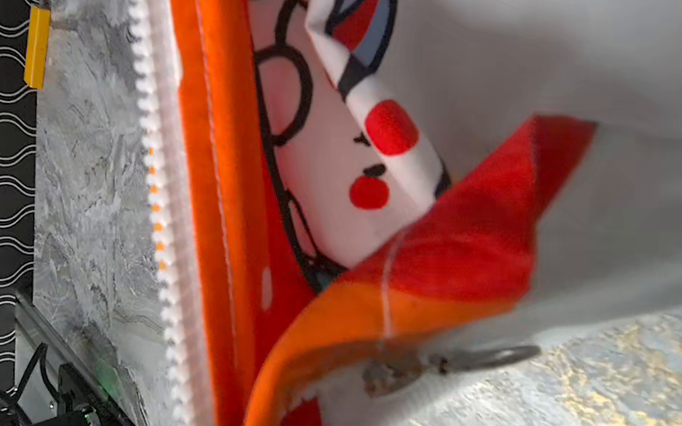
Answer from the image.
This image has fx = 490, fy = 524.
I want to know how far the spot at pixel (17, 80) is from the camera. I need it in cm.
Around 59.8 cm.

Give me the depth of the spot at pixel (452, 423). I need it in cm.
The depth is 23.5 cm.

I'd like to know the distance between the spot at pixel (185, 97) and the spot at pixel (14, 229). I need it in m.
That's roughly 0.688 m.

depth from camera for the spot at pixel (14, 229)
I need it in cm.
Somewhere near 63.1 cm.

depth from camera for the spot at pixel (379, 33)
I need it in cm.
That's 21.5 cm.

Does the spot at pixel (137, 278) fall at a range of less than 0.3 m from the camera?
No

